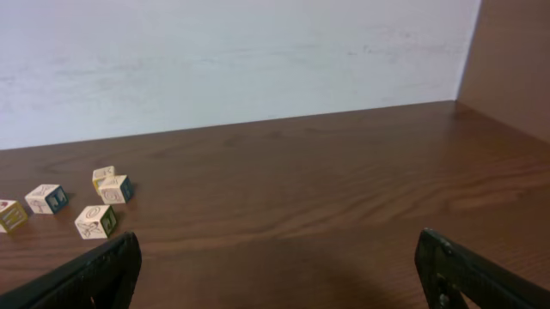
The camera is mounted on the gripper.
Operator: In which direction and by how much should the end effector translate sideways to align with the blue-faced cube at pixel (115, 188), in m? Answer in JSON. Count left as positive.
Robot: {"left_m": 0.219}
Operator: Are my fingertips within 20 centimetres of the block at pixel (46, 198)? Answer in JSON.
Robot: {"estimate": false}
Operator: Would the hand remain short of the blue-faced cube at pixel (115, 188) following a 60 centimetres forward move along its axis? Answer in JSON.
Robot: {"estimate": false}
